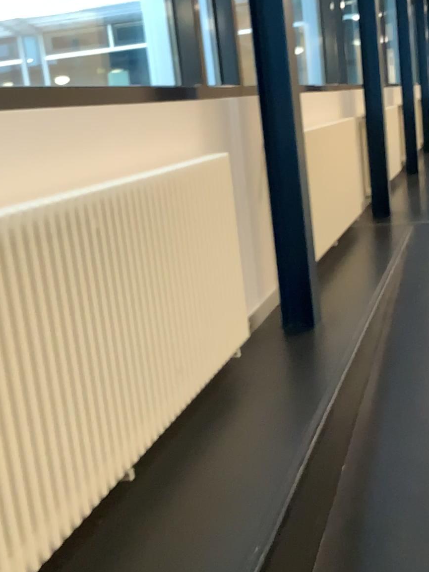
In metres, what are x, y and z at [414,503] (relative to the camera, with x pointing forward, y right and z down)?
(2.55, 0.64, 0.70)

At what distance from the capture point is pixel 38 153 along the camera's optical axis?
1987mm

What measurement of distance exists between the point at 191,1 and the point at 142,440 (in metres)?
2.01

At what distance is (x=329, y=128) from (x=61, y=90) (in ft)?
9.98

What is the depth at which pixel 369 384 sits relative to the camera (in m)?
3.29

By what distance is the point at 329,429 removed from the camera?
105 inches

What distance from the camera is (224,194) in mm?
2989

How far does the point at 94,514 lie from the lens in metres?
2.13

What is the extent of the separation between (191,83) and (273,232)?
2.44 feet

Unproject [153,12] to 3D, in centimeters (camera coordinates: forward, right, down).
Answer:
(318, -24, -109)

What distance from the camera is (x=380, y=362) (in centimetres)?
358

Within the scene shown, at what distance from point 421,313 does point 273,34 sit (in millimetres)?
1637

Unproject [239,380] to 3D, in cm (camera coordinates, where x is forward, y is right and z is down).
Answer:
(304, 10, 36)

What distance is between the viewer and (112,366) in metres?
2.10

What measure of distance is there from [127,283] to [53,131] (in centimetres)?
45

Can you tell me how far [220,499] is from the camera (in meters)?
2.11

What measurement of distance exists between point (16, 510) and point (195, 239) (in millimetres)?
1252

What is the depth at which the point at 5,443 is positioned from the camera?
162 cm
